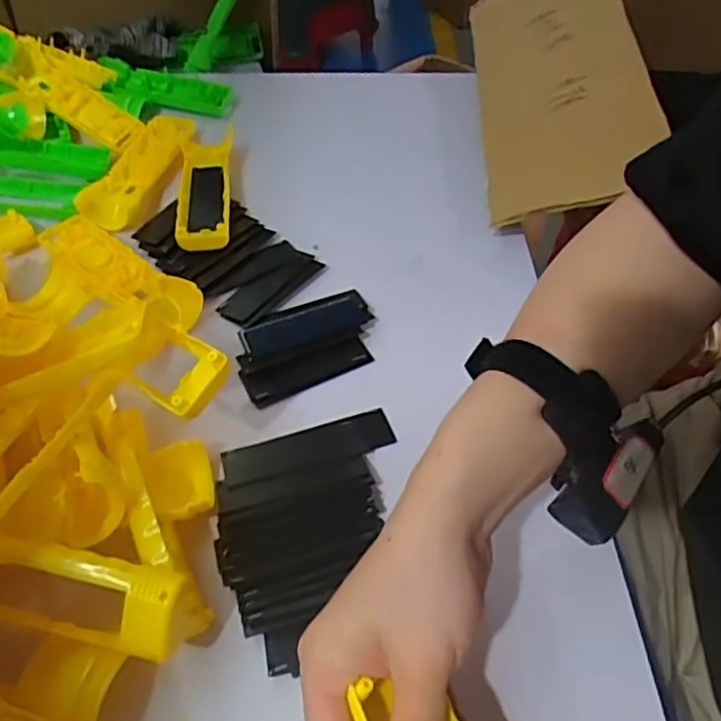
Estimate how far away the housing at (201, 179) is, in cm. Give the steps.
Edges: (206, 144), (201, 252)
Physical span ≈ 9.6 cm
Span in the image = √((206 − 201)² + (252 − 144)²) = 108 px
Focal length ≈ 650 px
Depth = focal length × physical span ÷ span in the image = 650 × 9.6 ÷ 108 = 57.8 cm
